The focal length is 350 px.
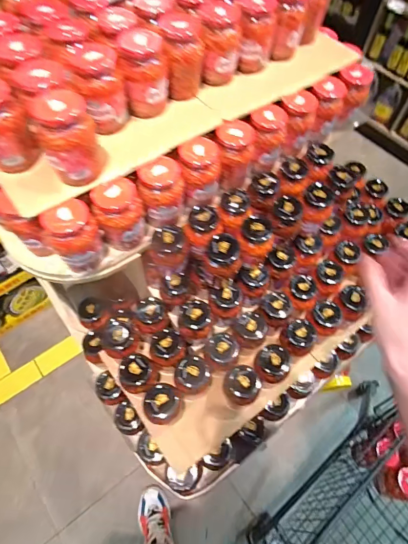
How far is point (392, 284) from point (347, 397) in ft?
3.895

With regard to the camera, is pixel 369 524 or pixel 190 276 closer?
pixel 190 276

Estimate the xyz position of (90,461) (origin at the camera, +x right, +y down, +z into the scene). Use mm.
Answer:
(-446, 741, 1360)

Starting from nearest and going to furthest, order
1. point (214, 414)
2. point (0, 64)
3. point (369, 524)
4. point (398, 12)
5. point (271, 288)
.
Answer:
point (0, 64) < point (214, 414) < point (271, 288) < point (369, 524) < point (398, 12)

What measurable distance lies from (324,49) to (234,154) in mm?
382

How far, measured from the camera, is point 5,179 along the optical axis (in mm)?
547

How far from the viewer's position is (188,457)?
65.9cm

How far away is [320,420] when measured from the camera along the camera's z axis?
4.732 ft

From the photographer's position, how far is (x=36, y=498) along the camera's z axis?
131.9 cm

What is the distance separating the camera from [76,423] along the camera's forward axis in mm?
1469

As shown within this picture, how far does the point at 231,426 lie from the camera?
2.232 ft

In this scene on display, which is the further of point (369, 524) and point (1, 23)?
point (369, 524)

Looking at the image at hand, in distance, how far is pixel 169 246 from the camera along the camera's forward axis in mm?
613

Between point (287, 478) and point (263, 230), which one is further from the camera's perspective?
point (287, 478)

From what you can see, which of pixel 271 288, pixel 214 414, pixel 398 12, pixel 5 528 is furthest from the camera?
pixel 398 12

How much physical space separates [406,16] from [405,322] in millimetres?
2170

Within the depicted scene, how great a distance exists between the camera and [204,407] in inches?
27.22

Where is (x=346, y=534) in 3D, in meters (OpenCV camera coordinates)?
(0.375, 0.691, 0.916)

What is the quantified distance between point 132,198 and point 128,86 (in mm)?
194

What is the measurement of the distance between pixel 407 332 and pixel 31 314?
1.614 meters

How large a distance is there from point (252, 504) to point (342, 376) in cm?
70.9

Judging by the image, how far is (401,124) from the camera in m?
2.191

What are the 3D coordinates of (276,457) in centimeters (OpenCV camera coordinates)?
(28.6, 72.7, 136.5)
